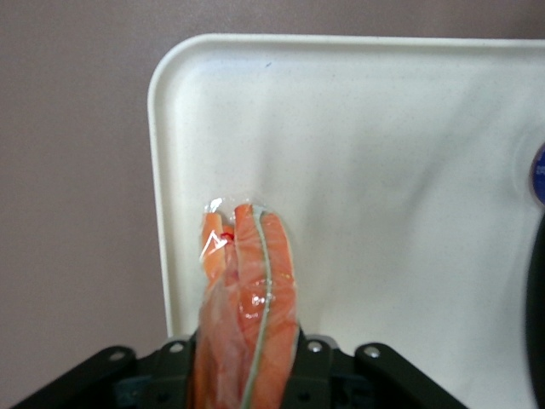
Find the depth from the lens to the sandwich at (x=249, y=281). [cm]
13.3 cm

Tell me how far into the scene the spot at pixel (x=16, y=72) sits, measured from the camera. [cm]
16.7 cm

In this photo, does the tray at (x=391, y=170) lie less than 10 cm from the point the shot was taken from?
No

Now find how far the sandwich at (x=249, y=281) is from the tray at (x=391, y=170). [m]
0.101 m

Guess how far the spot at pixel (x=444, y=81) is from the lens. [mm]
167 mm

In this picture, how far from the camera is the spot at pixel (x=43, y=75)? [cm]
16.8 cm

